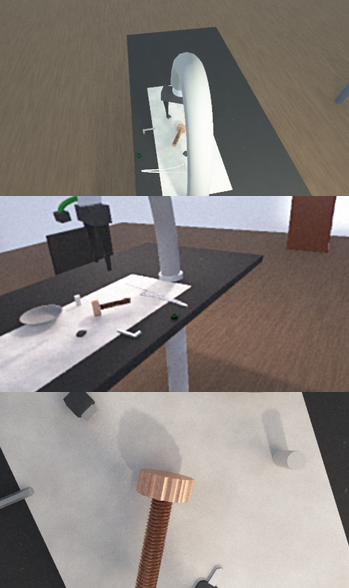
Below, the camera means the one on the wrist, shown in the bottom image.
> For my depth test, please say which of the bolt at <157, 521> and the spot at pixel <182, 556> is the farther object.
spot at pixel <182, 556>
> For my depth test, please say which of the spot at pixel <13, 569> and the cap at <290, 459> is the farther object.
spot at pixel <13, 569>
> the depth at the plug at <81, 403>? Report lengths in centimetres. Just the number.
25.2
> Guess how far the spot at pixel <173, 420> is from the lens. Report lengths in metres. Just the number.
0.266
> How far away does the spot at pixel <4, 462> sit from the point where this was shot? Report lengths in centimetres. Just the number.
26.7
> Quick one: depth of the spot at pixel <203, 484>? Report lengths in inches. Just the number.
10.9
